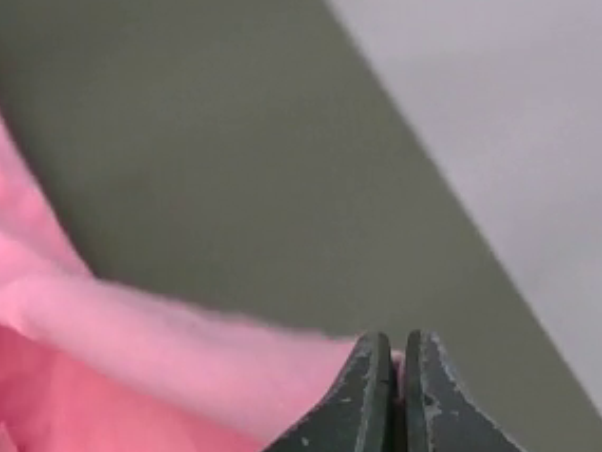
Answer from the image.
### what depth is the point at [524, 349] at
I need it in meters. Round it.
0.57 meters

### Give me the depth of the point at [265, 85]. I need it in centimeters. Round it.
57 centimeters

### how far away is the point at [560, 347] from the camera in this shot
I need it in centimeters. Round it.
58 centimeters

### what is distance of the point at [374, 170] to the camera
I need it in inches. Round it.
23 inches

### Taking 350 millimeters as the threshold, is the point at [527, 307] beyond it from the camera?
yes

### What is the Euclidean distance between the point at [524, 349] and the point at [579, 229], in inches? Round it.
4 inches

